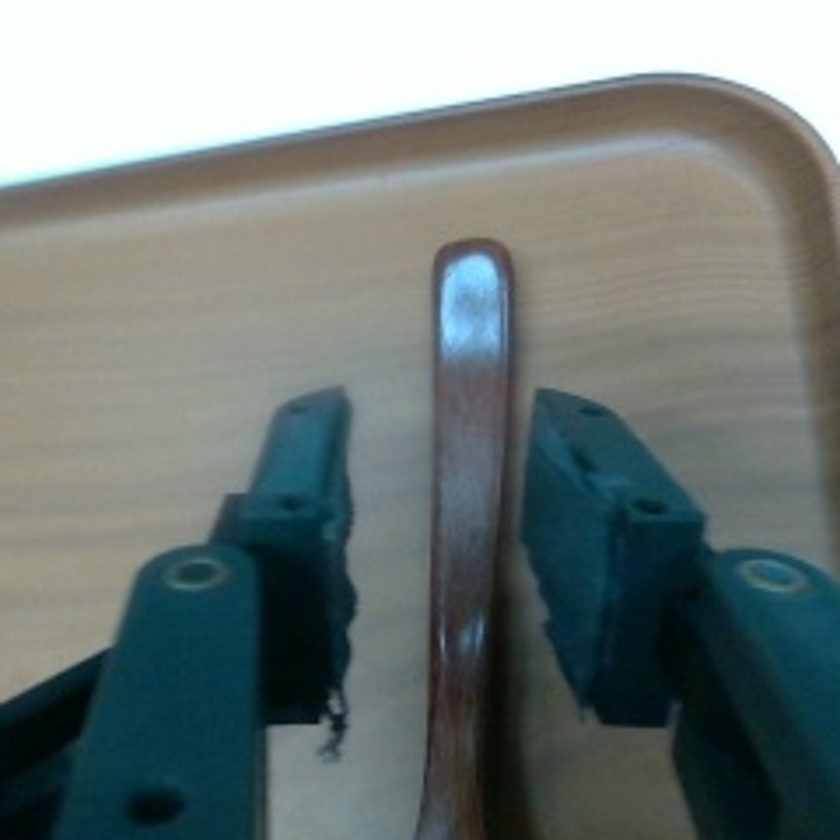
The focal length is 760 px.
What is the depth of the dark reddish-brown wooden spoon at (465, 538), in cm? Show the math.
Physical size: about 1.3 cm
Edge pixels: (430, 538), (503, 540)
Size in pixels = sqrt((503 - 430)^2 + (540 - 538)^2) = 73 px
Depth = focal length * physical size / size in pixels = 760 * 1.3 / 73 = 13.5 cm
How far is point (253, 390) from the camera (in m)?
0.165
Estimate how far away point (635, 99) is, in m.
0.156
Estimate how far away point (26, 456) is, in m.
0.177
